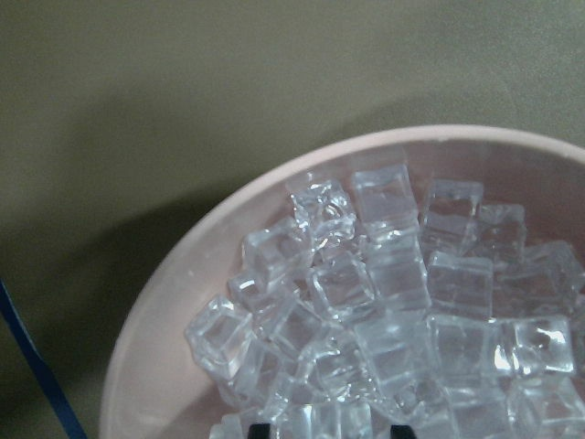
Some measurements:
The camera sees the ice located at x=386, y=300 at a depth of 16.7 cm.
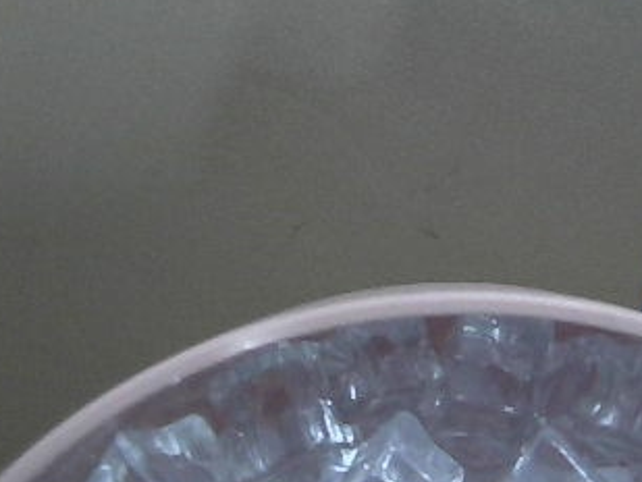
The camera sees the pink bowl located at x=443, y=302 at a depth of 14.7 cm.
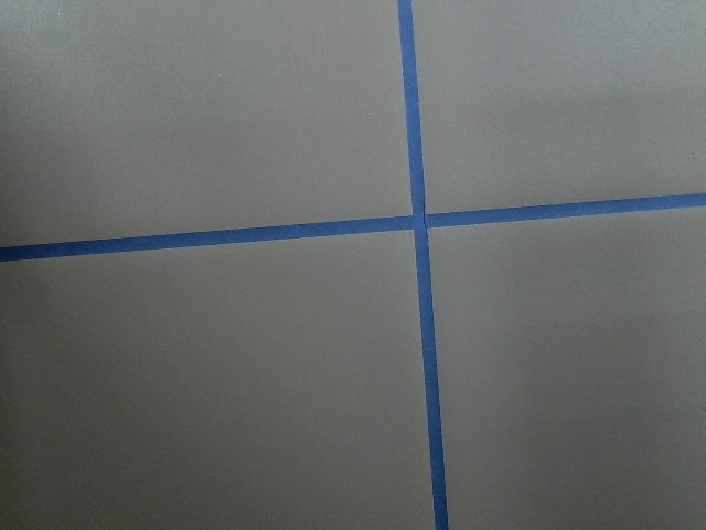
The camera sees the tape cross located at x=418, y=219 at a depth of 36.8 cm.
